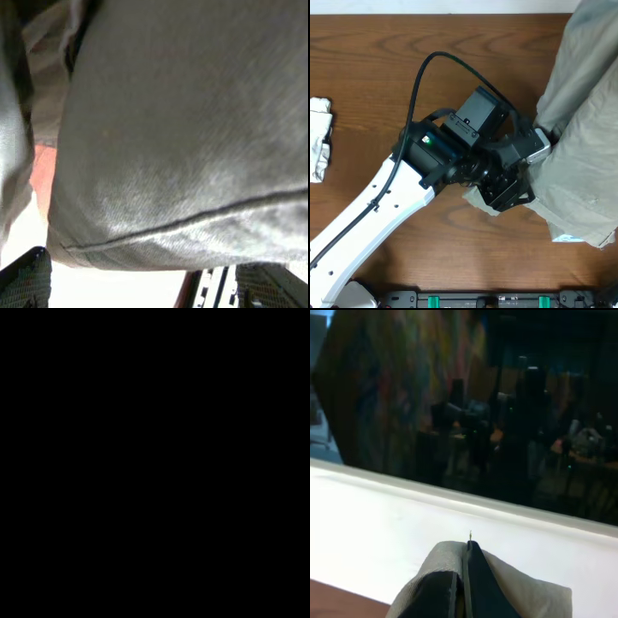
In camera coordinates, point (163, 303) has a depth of 348 millimetres.
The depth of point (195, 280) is 358 millimetres.
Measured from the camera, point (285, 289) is 66 millimetres away.
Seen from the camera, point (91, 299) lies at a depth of 316 millimetres.
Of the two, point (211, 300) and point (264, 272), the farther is point (211, 300).
